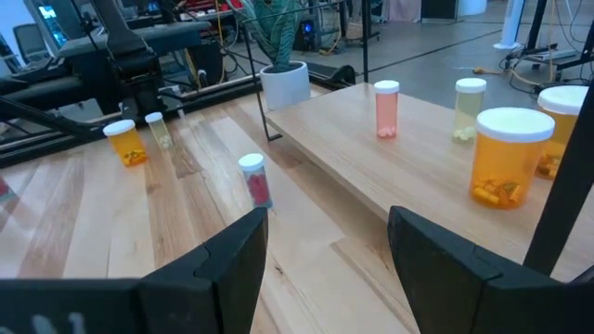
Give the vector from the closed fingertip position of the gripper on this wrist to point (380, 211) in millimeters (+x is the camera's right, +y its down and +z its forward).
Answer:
(58, 18, 147)

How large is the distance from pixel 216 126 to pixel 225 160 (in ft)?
0.489

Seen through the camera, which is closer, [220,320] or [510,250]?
[220,320]

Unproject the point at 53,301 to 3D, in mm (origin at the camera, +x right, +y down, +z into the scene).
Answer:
(-29, 16, 35)

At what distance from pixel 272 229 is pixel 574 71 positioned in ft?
11.506

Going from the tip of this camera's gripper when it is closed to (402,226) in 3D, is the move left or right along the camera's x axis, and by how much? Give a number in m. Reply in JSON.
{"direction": "right", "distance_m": 0.021}

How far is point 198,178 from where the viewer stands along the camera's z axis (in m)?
0.428

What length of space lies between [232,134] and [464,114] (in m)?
0.376

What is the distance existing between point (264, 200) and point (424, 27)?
5.602 m

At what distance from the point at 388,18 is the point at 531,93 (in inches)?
152.30

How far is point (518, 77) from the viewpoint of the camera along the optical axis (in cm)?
268.9

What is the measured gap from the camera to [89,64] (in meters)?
0.876

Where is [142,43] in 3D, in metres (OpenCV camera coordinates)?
(-0.314, -0.250, 0.593)

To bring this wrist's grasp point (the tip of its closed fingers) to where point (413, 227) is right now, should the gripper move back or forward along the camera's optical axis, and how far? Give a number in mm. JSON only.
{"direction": "back", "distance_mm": 24}

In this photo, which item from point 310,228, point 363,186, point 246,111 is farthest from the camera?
point 246,111

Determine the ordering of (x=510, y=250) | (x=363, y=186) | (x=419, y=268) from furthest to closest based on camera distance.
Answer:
(x=363, y=186) > (x=510, y=250) > (x=419, y=268)

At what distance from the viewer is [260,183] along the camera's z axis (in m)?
0.329

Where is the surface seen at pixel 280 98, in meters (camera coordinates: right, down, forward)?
(-0.038, -0.137, 0.589)

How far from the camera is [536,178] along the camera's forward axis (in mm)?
256

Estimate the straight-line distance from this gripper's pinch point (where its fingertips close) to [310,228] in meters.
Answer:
0.206

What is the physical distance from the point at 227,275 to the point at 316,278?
20.7 centimetres

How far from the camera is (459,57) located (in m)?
3.403

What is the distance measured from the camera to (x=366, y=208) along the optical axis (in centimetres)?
32.5

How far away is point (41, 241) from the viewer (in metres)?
0.356

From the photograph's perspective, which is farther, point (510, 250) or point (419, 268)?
point (510, 250)

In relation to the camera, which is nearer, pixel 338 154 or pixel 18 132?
pixel 338 154

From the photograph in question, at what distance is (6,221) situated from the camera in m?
0.405
